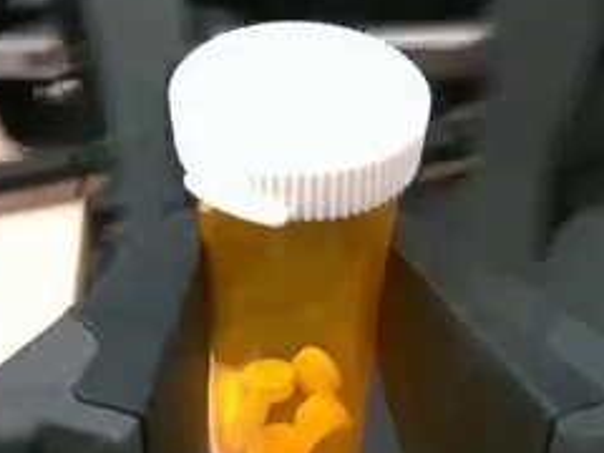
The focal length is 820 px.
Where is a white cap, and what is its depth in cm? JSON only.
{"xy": [300, 117], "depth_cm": 7.8}
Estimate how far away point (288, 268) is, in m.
0.09
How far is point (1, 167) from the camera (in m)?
0.56
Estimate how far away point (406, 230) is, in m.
0.10
